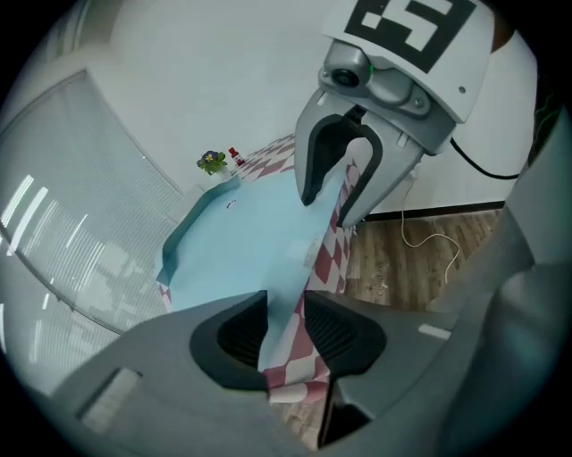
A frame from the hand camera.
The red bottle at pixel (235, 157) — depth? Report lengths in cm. 64.9 centimeters or so.
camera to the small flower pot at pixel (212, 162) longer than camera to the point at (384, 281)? no
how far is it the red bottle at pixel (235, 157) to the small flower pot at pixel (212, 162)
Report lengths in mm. ~209 millimeters
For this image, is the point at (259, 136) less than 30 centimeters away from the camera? no
